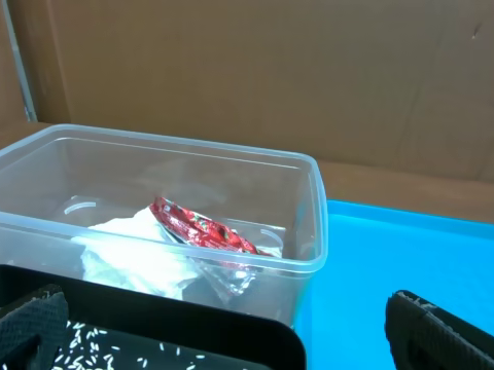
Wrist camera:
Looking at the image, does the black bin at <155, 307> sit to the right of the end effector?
No.

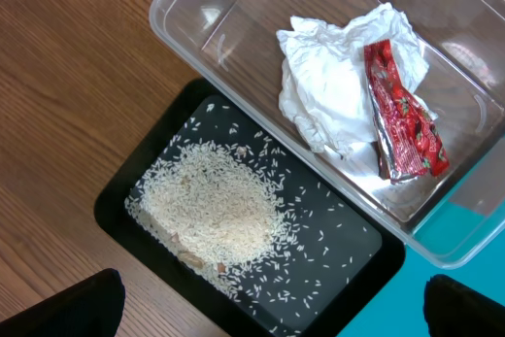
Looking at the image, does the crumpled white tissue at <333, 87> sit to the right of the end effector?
Yes.

